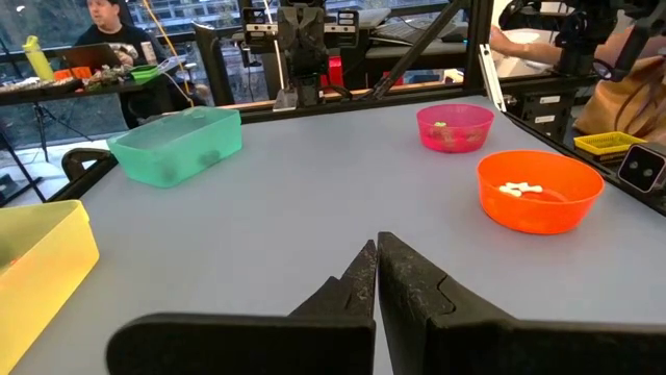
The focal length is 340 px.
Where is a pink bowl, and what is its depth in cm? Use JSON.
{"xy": [456, 138], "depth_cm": 49.8}
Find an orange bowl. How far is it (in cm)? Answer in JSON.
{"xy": [541, 213], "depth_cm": 32.0}
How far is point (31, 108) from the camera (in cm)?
326.2
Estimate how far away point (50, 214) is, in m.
0.356
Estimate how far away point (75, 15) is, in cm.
279.2
